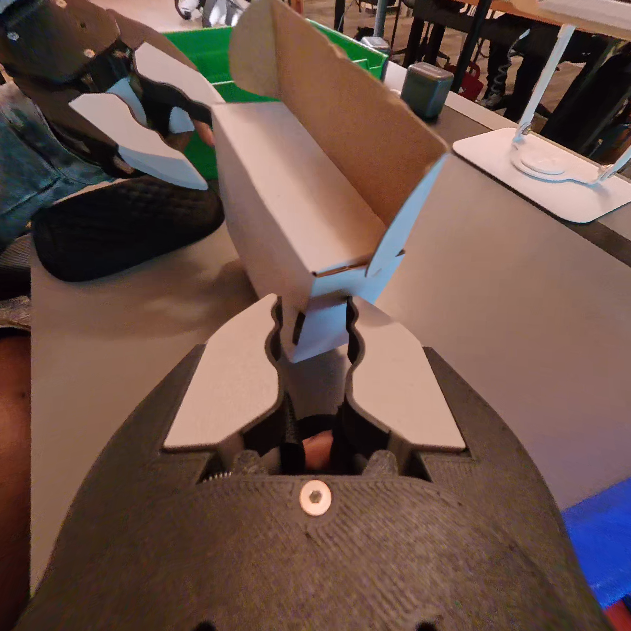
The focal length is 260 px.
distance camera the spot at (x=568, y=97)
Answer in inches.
about 55 in
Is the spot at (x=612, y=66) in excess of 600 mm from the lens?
yep
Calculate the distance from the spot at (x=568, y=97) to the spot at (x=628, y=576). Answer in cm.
about 216 cm
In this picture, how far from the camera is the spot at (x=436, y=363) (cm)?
about 9 cm
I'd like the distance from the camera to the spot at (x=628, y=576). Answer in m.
about 0.10 m
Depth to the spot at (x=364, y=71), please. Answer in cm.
about 11 cm
